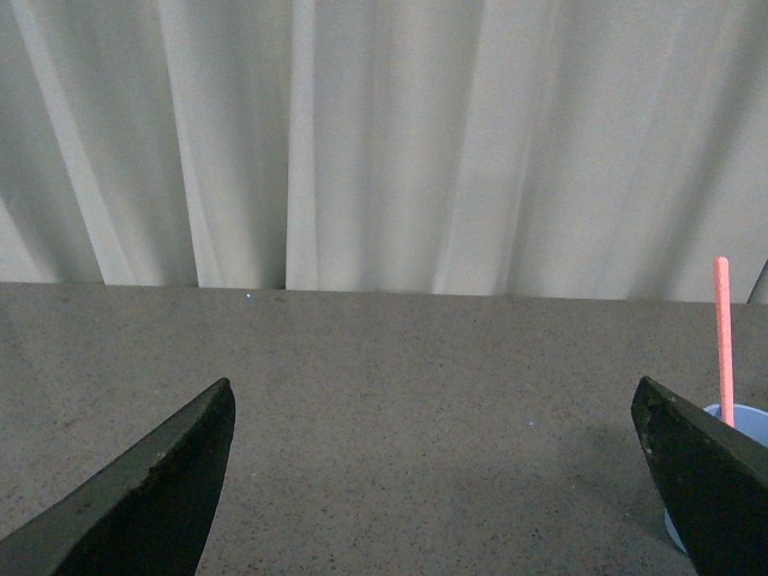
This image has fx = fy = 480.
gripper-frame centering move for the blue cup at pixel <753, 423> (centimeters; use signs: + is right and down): [+25.8, +18.2]
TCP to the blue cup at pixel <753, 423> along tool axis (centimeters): 17.3
